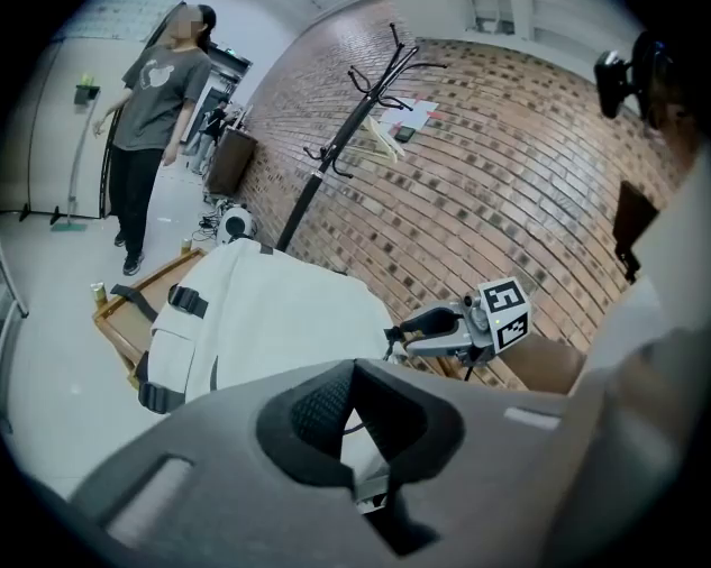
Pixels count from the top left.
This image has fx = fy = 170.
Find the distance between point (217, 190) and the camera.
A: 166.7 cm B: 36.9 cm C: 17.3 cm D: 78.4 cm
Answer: A: 166.7 cm
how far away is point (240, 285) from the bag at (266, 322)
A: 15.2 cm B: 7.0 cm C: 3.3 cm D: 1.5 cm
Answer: B: 7.0 cm
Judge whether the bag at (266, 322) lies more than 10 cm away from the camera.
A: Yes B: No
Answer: A: Yes
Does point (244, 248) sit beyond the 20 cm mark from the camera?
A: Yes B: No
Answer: A: Yes
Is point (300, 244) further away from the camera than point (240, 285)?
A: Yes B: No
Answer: A: Yes
